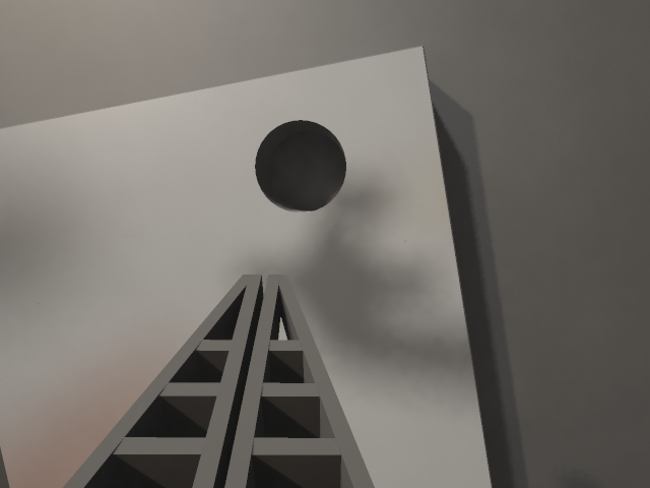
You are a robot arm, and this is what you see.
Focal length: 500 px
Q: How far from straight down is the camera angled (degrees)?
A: 6
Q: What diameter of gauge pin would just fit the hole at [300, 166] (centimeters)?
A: 3.1
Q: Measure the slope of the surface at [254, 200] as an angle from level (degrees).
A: 0
